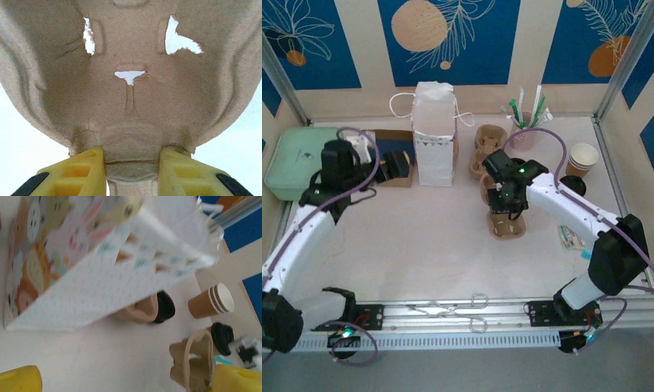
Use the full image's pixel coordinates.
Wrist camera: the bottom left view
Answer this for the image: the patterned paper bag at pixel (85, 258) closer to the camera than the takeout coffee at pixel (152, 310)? yes
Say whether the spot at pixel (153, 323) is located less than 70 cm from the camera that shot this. yes
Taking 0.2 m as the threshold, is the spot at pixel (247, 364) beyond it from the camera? yes
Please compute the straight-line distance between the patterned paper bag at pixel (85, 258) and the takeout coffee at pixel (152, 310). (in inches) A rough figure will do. I get 11 in.
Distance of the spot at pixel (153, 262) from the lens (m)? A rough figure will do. Close to 0.20 m.
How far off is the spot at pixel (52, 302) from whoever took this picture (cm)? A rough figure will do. Maybe 24 cm.
